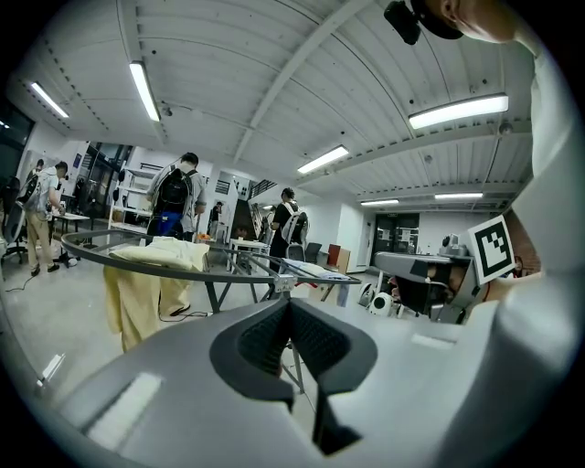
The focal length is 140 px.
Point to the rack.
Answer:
[211, 266]

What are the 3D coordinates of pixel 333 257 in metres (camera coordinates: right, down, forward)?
(1.437, 0.826, 4.186)

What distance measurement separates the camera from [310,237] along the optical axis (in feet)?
17.49

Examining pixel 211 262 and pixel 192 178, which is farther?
pixel 211 262

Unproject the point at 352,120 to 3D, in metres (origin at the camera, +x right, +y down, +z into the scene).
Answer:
(0.981, -1.682, 1.642)

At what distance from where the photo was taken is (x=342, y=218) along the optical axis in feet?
14.25

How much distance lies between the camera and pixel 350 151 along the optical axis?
2.41 m

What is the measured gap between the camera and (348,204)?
14.743 ft

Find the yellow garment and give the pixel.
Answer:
(144,303)

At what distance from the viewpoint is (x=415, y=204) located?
3489 millimetres

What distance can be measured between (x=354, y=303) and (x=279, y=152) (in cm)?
358.0

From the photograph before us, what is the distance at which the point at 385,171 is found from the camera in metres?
2.73

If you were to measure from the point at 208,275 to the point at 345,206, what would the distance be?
473.7 centimetres

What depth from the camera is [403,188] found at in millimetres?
3229

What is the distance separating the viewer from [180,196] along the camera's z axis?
1014mm

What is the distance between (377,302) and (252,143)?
384.3 centimetres

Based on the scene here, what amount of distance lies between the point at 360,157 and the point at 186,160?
2925 millimetres

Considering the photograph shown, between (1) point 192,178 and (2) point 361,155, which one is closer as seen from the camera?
(1) point 192,178

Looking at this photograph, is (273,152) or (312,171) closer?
(273,152)
